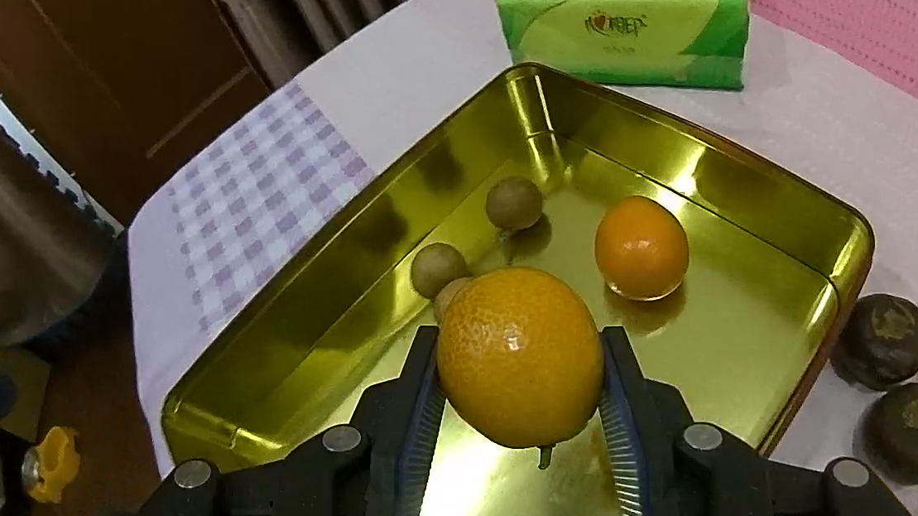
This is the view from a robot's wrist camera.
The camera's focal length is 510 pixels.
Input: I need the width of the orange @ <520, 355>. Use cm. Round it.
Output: Around 3 cm across.
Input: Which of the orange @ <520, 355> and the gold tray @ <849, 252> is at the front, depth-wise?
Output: The orange sits closer.
